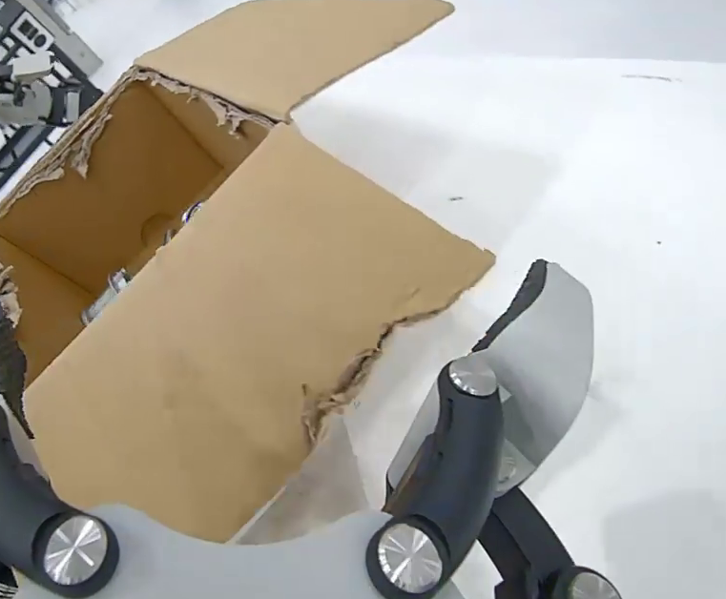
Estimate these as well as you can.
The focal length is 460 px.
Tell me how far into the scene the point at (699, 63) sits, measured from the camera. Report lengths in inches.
Around 12.4 in.
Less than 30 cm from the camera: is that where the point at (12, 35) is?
No
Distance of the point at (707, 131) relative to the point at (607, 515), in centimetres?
Close to 22.7 cm.
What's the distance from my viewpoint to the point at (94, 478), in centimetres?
The point at (94, 478) sits about 17.6 cm away.
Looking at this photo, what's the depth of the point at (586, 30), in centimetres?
133.8 cm, roughly.
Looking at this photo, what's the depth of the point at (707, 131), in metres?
I'd say 0.294 m.
